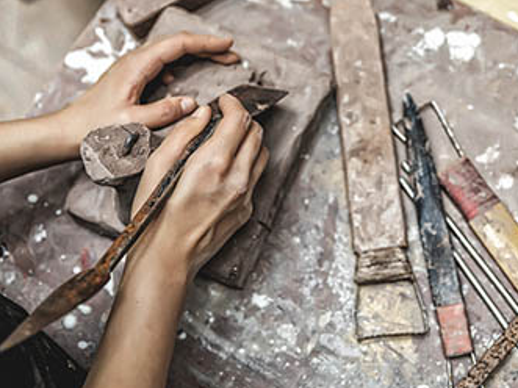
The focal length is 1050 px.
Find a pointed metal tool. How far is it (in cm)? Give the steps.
Pixel: (133, 229)
Edge pixels: (2, 351), (262, 88)
Size in pixels = sqrt((262 - 2)^2 + (351 - 88)^2) = 370 px
True size ≈ 24.7 cm
Depth = focal length * true size / size in pixels = 1050 * 24.7 / 370 = 70.1 cm
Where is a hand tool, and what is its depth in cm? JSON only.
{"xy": [371, 172], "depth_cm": 89.1}
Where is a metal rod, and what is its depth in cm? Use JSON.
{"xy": [500, 316], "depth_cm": 85.9}
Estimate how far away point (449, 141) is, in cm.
91.2
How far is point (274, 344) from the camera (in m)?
0.864
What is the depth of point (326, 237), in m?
0.892
